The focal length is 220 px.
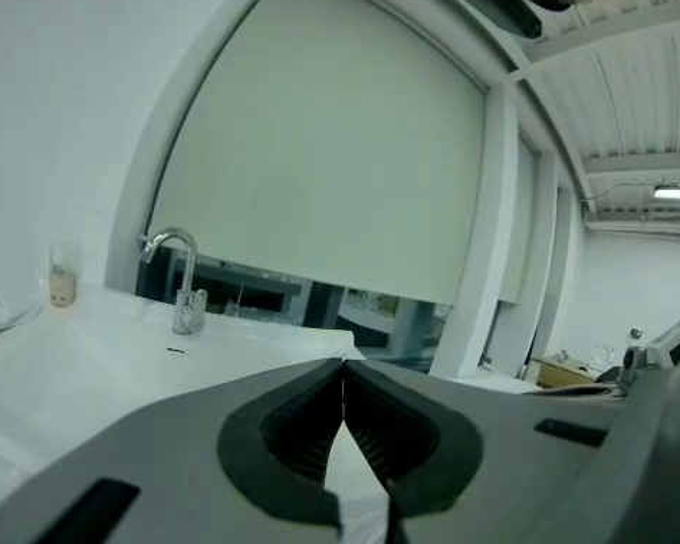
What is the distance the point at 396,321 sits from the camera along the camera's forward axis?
163.8cm

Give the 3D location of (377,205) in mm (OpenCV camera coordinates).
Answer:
(163, -289, 903)

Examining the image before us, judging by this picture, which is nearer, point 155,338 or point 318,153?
point 155,338

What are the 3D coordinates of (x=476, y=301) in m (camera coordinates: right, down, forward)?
(0.774, 0.178, 1.120)

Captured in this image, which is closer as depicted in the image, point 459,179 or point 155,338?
point 155,338

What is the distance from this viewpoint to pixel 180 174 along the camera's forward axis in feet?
1.926

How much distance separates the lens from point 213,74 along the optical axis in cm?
54.0

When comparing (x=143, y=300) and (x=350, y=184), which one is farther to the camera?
(x=350, y=184)

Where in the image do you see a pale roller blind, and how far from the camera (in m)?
[324, 161], 0.775 m

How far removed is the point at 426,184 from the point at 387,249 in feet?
1.317

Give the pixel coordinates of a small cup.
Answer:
(59,279)

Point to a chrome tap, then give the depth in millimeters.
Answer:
(184, 314), 442 millimeters

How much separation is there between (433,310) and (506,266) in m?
0.714

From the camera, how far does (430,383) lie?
0.239 feet

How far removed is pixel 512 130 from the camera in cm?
107.3

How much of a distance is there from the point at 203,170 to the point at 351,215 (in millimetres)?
577

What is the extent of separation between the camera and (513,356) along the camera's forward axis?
5.307ft

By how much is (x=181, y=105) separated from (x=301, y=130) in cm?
44.0

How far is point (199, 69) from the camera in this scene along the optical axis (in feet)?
1.601

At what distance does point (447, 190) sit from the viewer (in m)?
1.064
